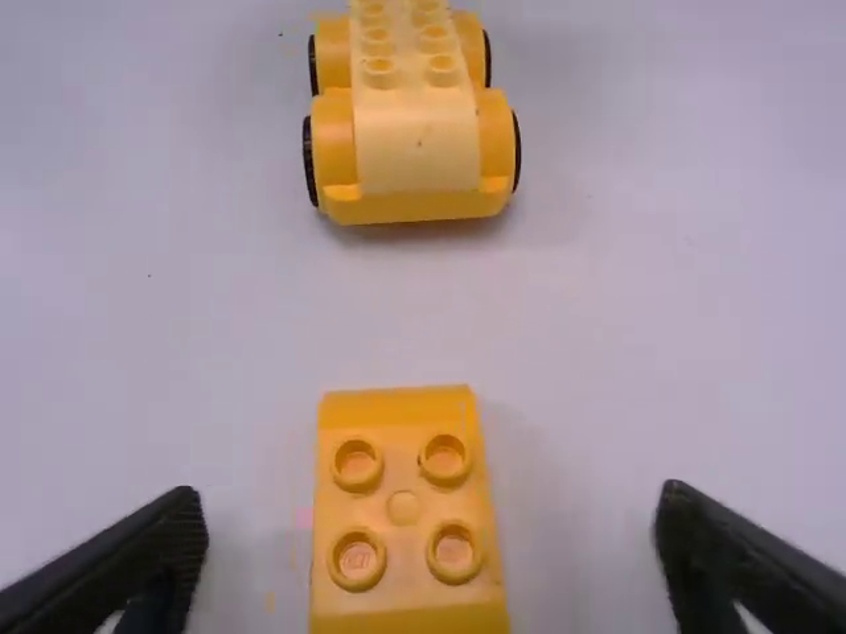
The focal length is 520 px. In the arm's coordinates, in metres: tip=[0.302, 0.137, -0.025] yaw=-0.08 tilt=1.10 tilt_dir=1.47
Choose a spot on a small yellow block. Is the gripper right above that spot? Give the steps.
Small yellow block: pixel (403, 530)
Where the gripper would land: (428, 513)
Gap right in the image: about -0.005 m
Gap up in the image: about -0.004 m
Image right, in the arm's axes = (cos(yaw), sin(yaw)) = (cos(-0.08), sin(-0.08)) = (0.997, -0.080)
Image up, in the arm's axes = (-sin(yaw), cos(yaw)) = (0.080, 0.997)
Move = gap right * image right + gap up * image up = -0.005 * (0.997, -0.080) + (-0.004) * (0.080, 0.997) = (-0.005, -0.004) m
Goal = tip + move = (0.302, 0.137) + (-0.005, -0.004) = (0.297, 0.133) m
Distance to move = sqrt((-0.005)^2 + (-0.004)^2) = 0.006 m
Lined up (within 0.02 m)? 0.006 < 0.02, so yes
